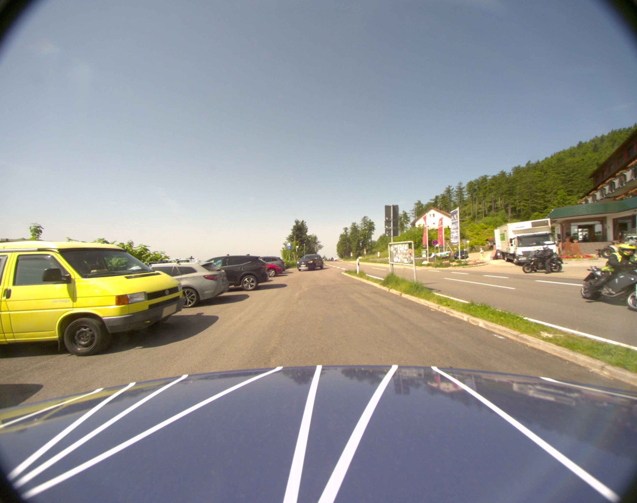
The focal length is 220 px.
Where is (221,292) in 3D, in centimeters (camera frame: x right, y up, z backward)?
(-323, -127, -733)

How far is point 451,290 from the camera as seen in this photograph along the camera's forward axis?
9.09 metres

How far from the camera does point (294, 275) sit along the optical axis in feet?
58.1

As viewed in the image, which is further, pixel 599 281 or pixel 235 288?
pixel 235 288

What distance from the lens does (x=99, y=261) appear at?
16.8ft

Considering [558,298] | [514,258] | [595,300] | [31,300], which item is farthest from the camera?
[514,258]

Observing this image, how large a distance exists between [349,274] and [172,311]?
12068mm

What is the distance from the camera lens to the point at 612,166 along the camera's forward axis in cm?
3270

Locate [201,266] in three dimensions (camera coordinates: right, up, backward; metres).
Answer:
(-4.28, -0.45, -8.09)

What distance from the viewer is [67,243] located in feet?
27.5

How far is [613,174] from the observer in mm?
30164

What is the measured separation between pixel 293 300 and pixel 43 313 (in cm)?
569

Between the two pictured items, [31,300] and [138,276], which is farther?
[138,276]

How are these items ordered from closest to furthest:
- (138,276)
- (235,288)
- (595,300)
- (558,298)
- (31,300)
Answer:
(31,300)
(138,276)
(595,300)
(558,298)
(235,288)

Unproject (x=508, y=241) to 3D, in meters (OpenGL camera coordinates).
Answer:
(17.16, 1.10, -20.29)

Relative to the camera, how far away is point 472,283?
11.1m

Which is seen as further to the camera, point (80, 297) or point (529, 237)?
point (529, 237)

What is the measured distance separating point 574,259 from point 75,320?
29.8 m

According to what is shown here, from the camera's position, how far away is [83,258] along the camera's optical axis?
4.16m

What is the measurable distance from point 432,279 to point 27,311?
49.0ft

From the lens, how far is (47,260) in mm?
3722

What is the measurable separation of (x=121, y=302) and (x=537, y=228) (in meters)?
25.6

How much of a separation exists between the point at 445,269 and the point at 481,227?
4920 centimetres
